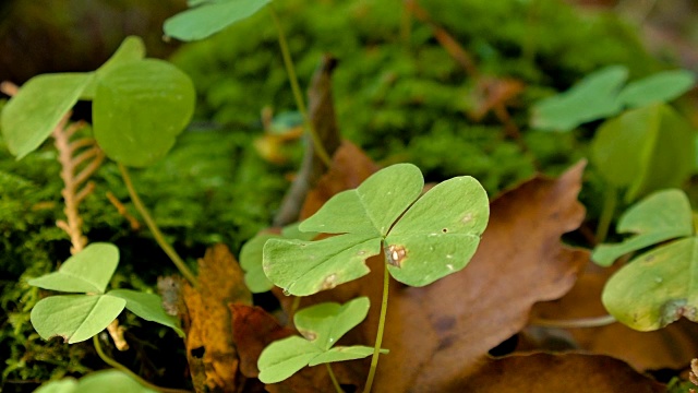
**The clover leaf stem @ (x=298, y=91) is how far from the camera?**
About 20 cm.

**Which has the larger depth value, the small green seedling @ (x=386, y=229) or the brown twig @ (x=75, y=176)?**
The brown twig is deeper.

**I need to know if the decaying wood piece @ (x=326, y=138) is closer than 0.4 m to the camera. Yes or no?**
yes

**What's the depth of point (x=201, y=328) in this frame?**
The camera is 16 cm from point (x=201, y=328).

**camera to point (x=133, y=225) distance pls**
I'd say 19 cm.

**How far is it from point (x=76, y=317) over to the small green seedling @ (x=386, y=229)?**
Around 5 cm, point to point.

